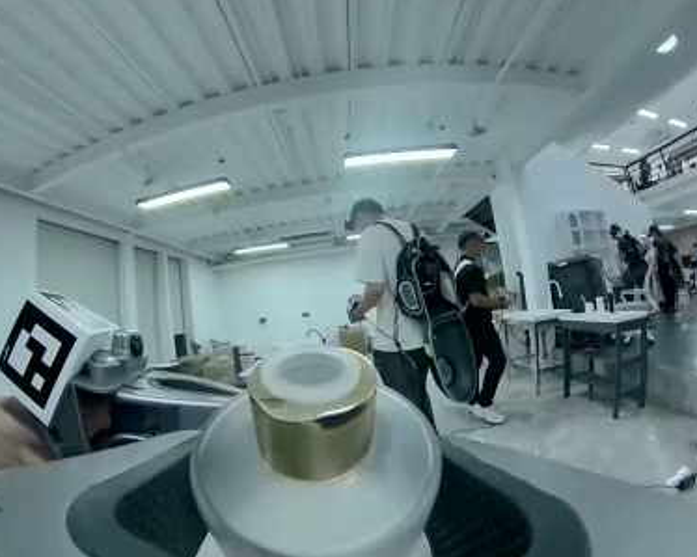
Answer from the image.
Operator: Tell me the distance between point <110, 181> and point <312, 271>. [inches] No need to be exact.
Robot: 147 inches
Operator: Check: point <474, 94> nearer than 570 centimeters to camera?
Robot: yes
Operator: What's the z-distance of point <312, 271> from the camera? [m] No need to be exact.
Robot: 5.57 meters
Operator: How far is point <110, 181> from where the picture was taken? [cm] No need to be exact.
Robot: 270 centimeters
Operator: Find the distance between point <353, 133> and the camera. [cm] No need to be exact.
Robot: 291 centimeters
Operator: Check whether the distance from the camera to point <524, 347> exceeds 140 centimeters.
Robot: yes
